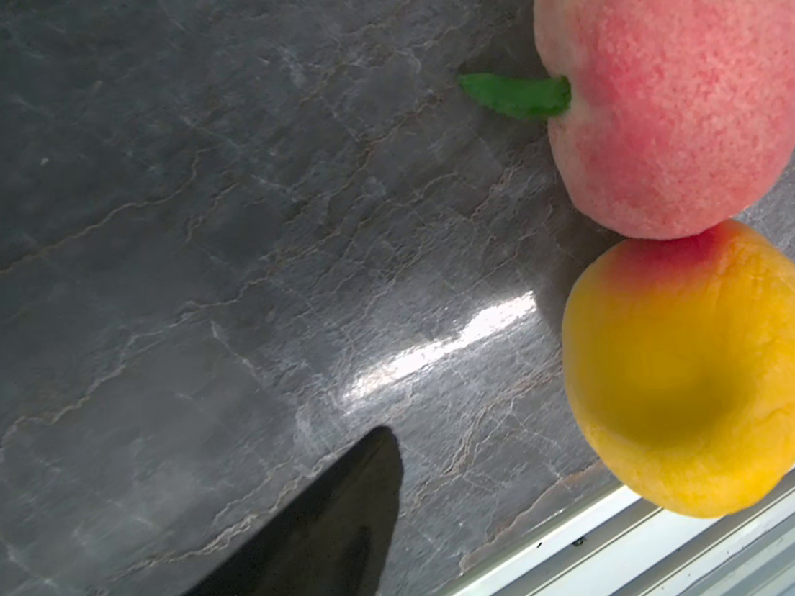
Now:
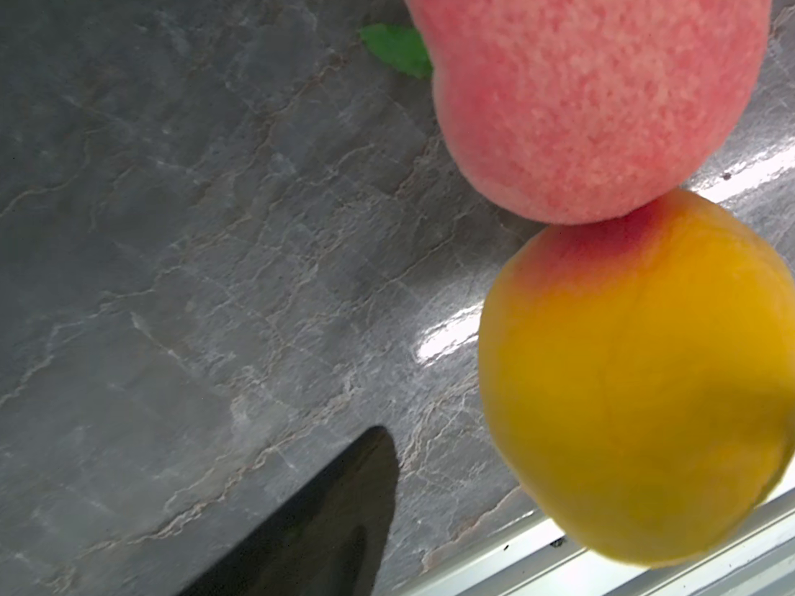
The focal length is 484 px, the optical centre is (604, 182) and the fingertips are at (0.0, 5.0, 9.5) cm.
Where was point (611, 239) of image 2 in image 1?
[686, 252]
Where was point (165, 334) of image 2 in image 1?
[242, 343]
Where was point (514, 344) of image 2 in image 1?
[616, 334]
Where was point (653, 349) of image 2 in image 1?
[732, 333]
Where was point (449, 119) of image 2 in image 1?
[603, 155]
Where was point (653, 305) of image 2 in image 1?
[730, 301]
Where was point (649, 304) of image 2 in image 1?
[727, 300]
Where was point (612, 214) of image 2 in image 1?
[693, 232]
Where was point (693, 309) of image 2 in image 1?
[758, 304]
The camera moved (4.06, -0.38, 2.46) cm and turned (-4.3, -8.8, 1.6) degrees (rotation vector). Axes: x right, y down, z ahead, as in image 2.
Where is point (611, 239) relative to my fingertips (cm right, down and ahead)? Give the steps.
Match in image 1: (686, 252)
Lens distortion: small
With the camera's turn undone = (686, 252) rotated by (4.3, 8.8, -1.6) degrees = (766, 214)
Parallax in x = 766 − 611 = 155 px
Pixels from centre = 766 − 604 = 162 px
Depth = (focal length × move right − pixels from centre × move ahead) ÷ parallax = (484 × 4.06 − 162 × 2.46) ÷ 155 = (1965.04 − 398.52) ÷ 155 = 1566.52 ÷ 155 = 10.1 cm
Right of the camera = (x − centre x) × depth ÷ focal length = (611 − 604) × 10.1 ÷ 484 = 0.1 cm
Down from the camera = (y − centre y) × depth ÷ focal length = (239 − 182) × 10.1 ÷ 484 = 1.2 cm
Offset = (right, down, depth) − fingertips = (0.1, 1.2, 10.1) − (0.0, 5.0, 9.5) = (0.1, -3.8, 0.6) cm
Between the fingers? no
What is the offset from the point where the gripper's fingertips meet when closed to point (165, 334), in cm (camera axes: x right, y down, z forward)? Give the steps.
Match in image 1: (242, 343)
Lens distortion: small
With the camera's turn undone = (242, 343) rotated by (4.3, 8.8, -1.6) degrees = (356, 299)
Parallax in x = 356 − 165 = 191 px
Pixels from centre = 356 − 604 = -248 px
Depth = (focal length × move right − pixels from centre × move ahead) ÷ parallax = (484 × 4.06 − (-248) × 2.46) ÷ 191 = (1965.04 − (-610.08)) ÷ 191 = 2575.12 ÷ 191 = 13.5 cm
Right of the camera ≈ -12.3 cm
Down from the camera ≈ 4.0 cm
Offset = (right, down, depth) − fingertips = (-12.3, 4.0, 13.5) − (0.0, 5.0, 9.5) = (-12.3, -1.0, 4.0) cm
Between the fingers? no
